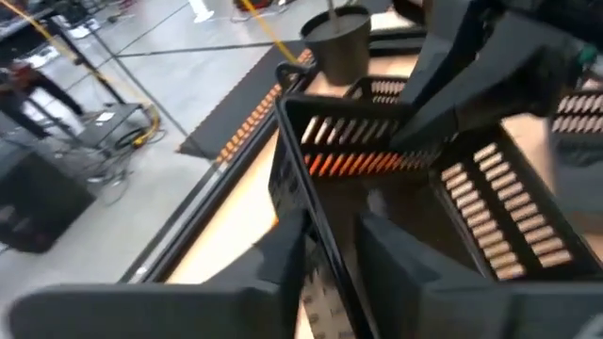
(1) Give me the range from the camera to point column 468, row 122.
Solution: I'd estimate 15 centimetres.
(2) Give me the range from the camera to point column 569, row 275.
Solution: I'd estimate 16 centimetres.
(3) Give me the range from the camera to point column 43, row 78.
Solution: I'd estimate 248 centimetres.
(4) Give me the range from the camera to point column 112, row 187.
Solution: I'd estimate 214 centimetres.
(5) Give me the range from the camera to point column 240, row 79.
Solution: I'd estimate 254 centimetres.
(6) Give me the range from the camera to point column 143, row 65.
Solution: I'd estimate 359 centimetres.
